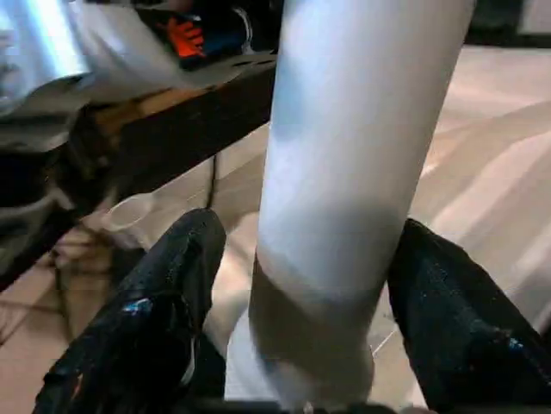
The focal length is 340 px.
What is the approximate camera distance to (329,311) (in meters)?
0.087

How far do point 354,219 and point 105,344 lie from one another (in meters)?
0.054

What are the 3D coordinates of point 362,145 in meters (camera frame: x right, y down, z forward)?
(0.017, -0.013, 0.069)

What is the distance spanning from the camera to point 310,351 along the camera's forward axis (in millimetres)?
91

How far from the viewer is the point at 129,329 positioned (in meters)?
0.060

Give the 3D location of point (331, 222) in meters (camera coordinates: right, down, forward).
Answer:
(0.012, 0.002, 0.076)

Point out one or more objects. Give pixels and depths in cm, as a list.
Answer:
- tube [344, 172]: 7.1 cm

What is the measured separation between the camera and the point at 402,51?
2.45 inches

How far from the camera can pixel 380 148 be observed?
0.069m

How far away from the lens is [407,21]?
60mm

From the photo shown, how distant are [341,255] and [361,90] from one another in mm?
37

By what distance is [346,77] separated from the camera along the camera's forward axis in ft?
0.213

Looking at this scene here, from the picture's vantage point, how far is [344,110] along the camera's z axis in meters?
0.067
